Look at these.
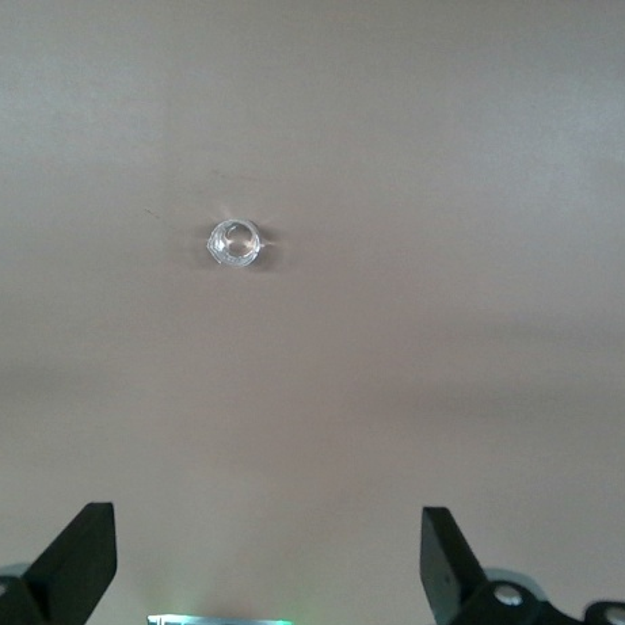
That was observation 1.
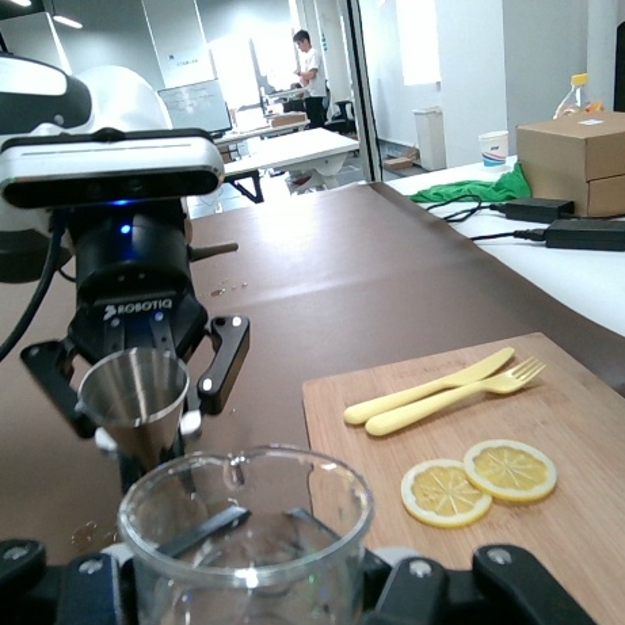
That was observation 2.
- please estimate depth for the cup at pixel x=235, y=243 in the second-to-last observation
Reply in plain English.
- Seen from the camera, the cup at pixel x=235, y=243 in the second-to-last observation lies at a depth of 58.3cm.
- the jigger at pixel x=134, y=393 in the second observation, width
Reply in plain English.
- The physical width of the jigger at pixel x=134, y=393 in the second observation comes out to 4.5cm.
